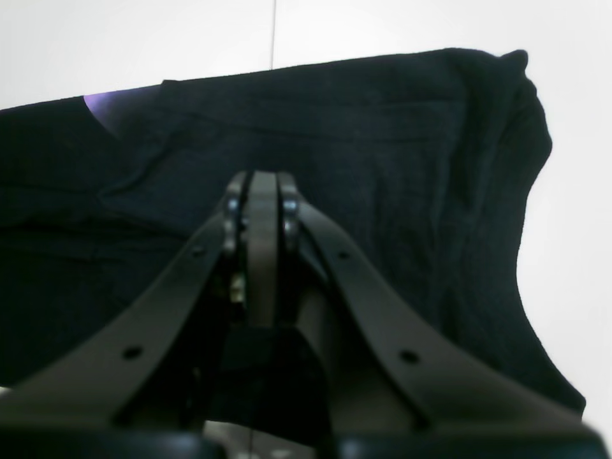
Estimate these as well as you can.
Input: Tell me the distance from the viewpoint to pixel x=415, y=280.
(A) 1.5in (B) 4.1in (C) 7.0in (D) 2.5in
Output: (C)
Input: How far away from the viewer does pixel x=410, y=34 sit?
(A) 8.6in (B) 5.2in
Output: (A)
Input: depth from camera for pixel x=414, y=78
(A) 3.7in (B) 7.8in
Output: (B)
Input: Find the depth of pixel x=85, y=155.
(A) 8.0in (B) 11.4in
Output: (A)
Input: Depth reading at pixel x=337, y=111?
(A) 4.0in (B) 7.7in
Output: (B)
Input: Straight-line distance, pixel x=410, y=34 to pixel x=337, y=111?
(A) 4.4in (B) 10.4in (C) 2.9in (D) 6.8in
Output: (C)
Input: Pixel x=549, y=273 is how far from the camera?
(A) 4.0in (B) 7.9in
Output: (B)
